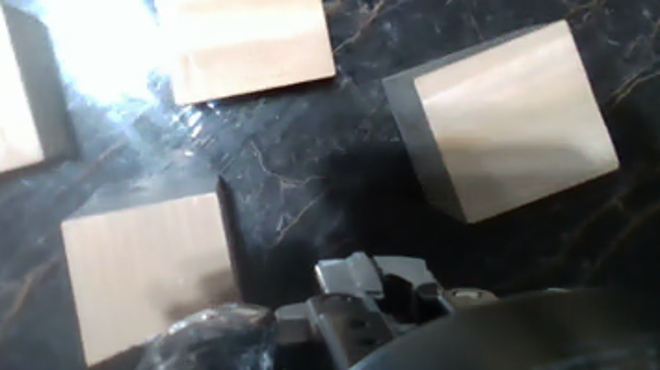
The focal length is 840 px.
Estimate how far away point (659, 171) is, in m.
0.370
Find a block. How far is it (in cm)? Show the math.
Position in the image: (501, 123)
Opposite edges: (411, 158), (591, 91)
Size in the image = sqrt((591 - 411)^2 + (158 - 91)^2) = 192 px
Real size ≈ 7.3 cm
Distance = focal length * real size / size in the image = 840 * 7.3 / 192 = 31.9 cm
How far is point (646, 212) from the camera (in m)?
0.370
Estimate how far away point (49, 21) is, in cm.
36.1
